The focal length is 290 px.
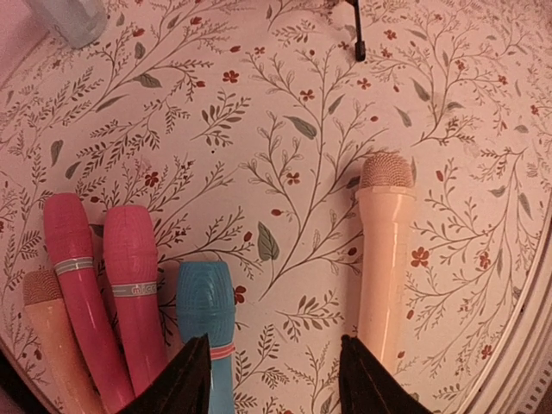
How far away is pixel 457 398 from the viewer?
0.202 meters

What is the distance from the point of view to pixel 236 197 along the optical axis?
0.248m

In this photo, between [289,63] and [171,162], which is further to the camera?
[289,63]

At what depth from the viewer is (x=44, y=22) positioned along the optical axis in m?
0.226

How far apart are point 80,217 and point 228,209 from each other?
0.433 ft

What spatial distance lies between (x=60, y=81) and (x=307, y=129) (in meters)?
0.313

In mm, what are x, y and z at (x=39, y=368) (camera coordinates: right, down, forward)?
(-246, 174, 206)

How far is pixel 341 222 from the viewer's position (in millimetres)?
243

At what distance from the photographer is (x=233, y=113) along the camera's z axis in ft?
0.875

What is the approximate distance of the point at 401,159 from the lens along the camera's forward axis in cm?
21.2

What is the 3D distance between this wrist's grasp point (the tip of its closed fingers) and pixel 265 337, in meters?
0.140

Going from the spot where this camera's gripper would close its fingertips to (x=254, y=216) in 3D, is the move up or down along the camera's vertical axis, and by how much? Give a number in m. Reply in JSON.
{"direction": "up", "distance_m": 0.041}

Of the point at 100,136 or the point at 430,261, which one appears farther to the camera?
the point at 100,136

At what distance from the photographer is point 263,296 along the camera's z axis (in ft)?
0.752

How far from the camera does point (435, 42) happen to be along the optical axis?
0.293m

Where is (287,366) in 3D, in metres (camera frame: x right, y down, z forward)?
(0.012, 0.134, 0.215)

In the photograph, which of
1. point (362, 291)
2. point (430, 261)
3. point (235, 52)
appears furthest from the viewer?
point (235, 52)

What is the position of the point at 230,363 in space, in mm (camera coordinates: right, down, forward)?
(-32, 119, 195)

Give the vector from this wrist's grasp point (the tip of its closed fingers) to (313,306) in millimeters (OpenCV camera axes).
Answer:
(32, 32, 133)

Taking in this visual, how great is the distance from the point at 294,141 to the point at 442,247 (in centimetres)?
16.8

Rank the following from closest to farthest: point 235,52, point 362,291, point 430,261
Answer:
point 362,291 → point 430,261 → point 235,52

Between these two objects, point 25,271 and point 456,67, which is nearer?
point 25,271

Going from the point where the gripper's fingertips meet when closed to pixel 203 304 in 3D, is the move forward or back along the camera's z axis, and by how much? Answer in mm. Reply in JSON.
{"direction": "forward", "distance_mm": 96}

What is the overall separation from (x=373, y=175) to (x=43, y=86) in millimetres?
405

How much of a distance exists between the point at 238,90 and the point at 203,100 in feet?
0.118

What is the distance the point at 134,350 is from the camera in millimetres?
187

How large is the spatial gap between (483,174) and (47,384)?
1.668ft
